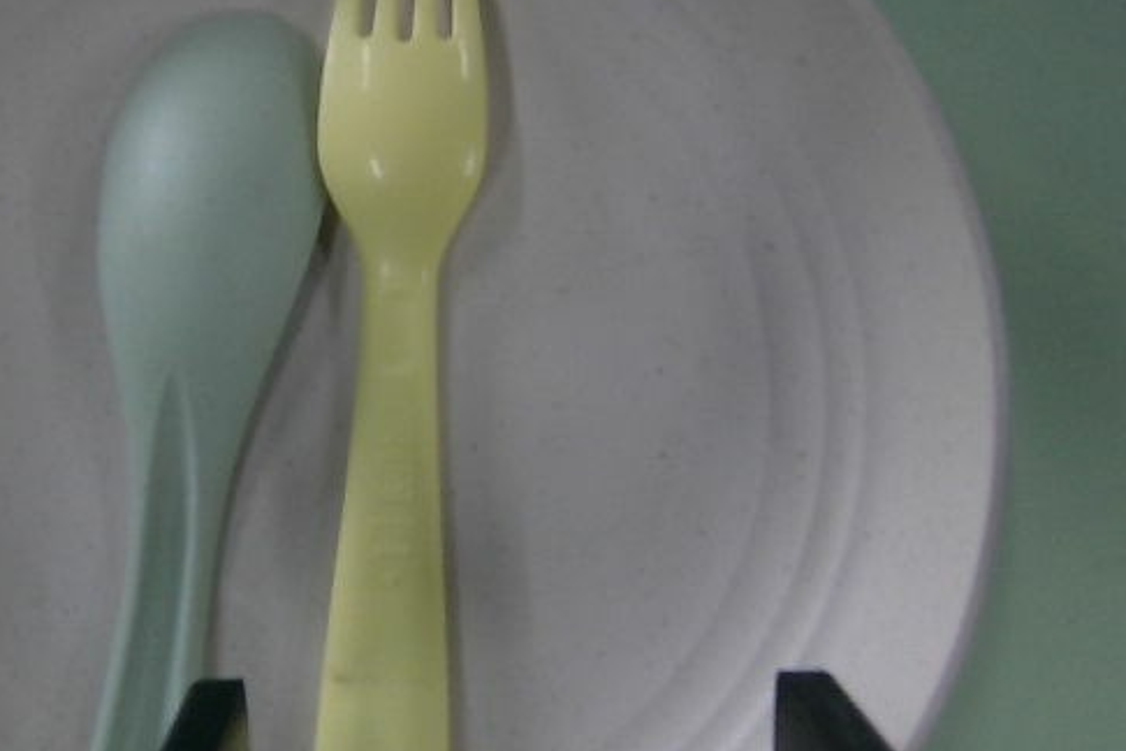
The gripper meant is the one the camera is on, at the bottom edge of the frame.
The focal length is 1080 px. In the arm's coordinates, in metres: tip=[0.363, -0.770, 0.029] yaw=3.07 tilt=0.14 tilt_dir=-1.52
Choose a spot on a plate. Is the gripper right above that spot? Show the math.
Plate: at (724, 390)
Where the gripper would land: (500, 676)
Offset right in the picture: about 0.038 m
Offset up in the picture: about 0.048 m
Picture right, in the arm's axes = (cos(yaw), sin(yaw)) = (cos(3.07), sin(3.07)) = (-0.997, 0.072)
Picture up, in the arm's axes = (-sin(yaw), cos(yaw)) = (-0.072, -0.997)
Move = offset right * picture right + offset up * picture up = 0.038 * (-0.997, 0.072) + 0.048 * (-0.072, -0.997) = (-0.041, -0.045) m
Goal = tip + move = (0.363, -0.770) + (-0.041, -0.045) = (0.322, -0.815) m
Length of the move = sqrt((-0.041)^2 + (-0.045)^2) = 0.061 m
Lined up (within 0.02 m)? 0.061 >= 0.02, so no
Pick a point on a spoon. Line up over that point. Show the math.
Spoon: at (214, 198)
Where the gripper would land: (500, 676)
Offset right in the picture: about -0.043 m
Offset up in the picture: about 0.079 m
Picture right, in the arm's axes = (cos(yaw), sin(yaw)) = (cos(3.07), sin(3.07)) = (-0.997, 0.072)
Picture up, in the arm's axes = (-sin(yaw), cos(yaw)) = (-0.072, -0.997)
Move = offset right * picture right + offset up * picture up = -0.043 * (-0.997, 0.072) + 0.079 * (-0.072, -0.997) = (0.037, -0.082) m
Goal = tip + move = (0.363, -0.770) + (0.037, -0.082) = (0.400, -0.852) m
Length of the move = sqrt(0.037^2 + (-0.082)^2) = 0.090 m
Lined up already (within 0.02 m)? 0.090 >= 0.02, so no
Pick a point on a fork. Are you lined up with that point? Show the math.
Fork: at (404, 96)
Where the gripper would land: (500, 676)
Offset right in the picture: about -0.014 m
Offset up in the picture: about 0.094 m
Picture right, in the arm's axes = (cos(yaw), sin(yaw)) = (cos(3.07), sin(3.07)) = (-0.997, 0.072)
Picture up, in the arm's axes = (-sin(yaw), cos(yaw)) = (-0.072, -0.997)
Move = offset right * picture right + offset up * picture up = -0.014 * (-0.997, 0.072) + 0.094 * (-0.072, -0.997) = (0.007, -0.095) m
Goal = tip + move = (0.363, -0.770) + (0.007, -0.095) = (0.370, -0.865) m
Length of the move = sqrt(0.007^2 + (-0.095)^2) = 0.095 m
Lined up (within 0.02 m)? 0.095 >= 0.02, so no
